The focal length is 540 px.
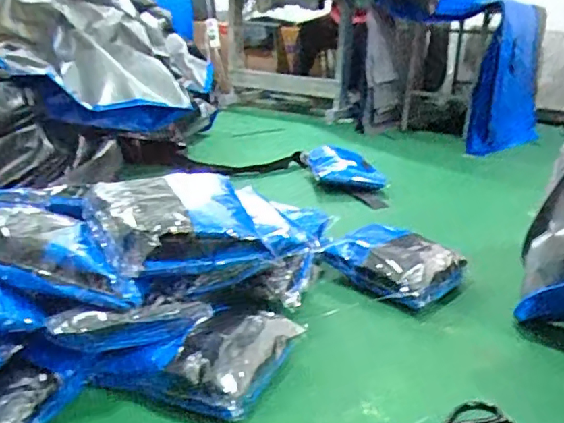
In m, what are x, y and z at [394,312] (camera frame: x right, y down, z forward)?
(0.247, 0.220, 1.164)

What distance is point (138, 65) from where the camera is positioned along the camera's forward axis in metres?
1.884

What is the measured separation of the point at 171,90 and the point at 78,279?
1164 millimetres

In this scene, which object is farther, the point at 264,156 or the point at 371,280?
the point at 264,156

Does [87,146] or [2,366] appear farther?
[87,146]

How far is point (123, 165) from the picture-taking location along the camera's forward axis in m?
1.907

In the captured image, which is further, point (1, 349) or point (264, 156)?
point (264, 156)

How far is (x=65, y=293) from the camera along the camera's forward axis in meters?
0.830

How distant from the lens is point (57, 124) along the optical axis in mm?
1555

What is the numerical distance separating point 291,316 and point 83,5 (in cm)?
130.7

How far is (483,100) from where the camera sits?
2746mm

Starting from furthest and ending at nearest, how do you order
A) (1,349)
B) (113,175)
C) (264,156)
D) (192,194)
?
(264,156) → (113,175) → (192,194) → (1,349)

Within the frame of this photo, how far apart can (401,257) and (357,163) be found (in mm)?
806

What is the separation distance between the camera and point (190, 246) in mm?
915

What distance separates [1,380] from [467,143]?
2.396 metres

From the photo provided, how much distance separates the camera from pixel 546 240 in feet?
3.520

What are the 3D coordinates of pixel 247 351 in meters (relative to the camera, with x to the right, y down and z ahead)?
(-0.057, 0.231, 0.888)

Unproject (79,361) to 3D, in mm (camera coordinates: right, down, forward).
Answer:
(-319, 238, 864)

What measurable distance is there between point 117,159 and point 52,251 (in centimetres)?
101.5

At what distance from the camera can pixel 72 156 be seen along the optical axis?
161.2cm

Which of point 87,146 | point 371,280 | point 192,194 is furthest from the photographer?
point 87,146

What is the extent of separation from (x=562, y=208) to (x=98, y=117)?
55.15 inches

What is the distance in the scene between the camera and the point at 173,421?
83.9cm
